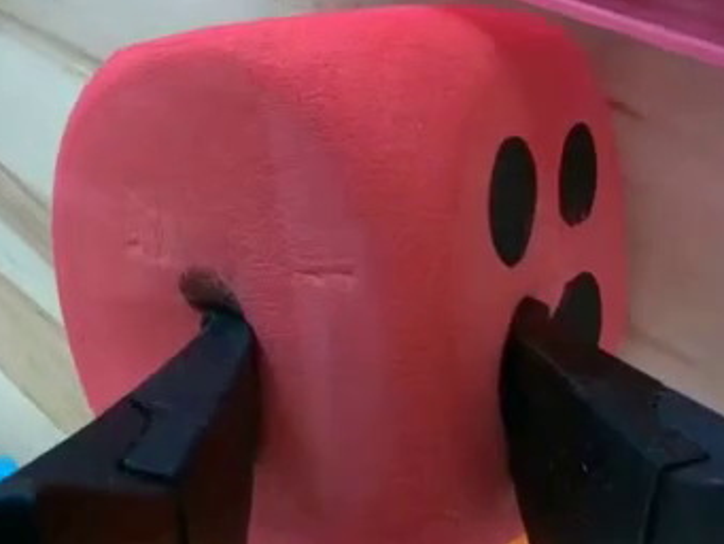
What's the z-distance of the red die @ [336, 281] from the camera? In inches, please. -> 3.2
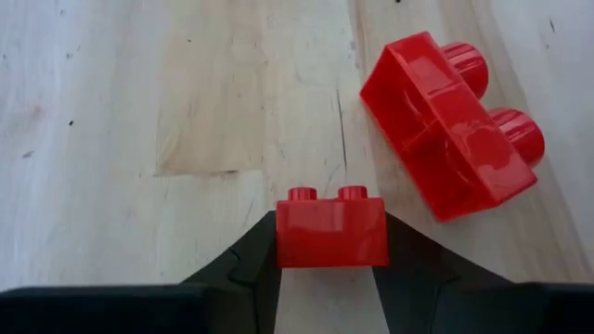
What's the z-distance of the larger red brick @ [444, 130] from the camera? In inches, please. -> 3.8
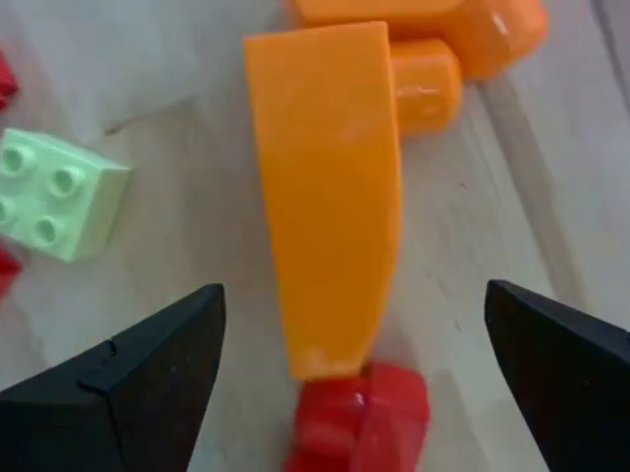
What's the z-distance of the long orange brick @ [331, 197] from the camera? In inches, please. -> 4.5
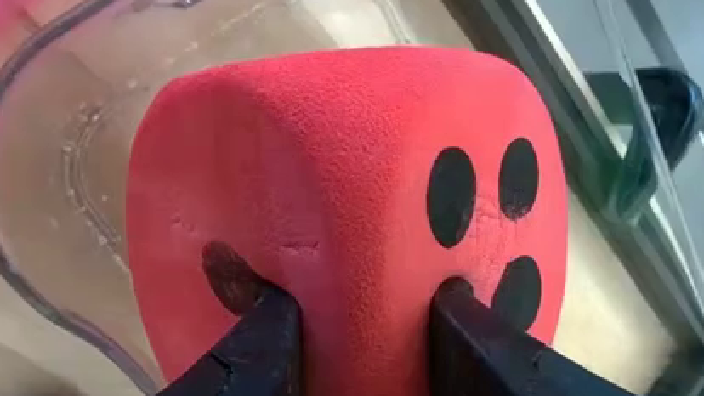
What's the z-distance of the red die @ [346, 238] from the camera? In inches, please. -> 3.4
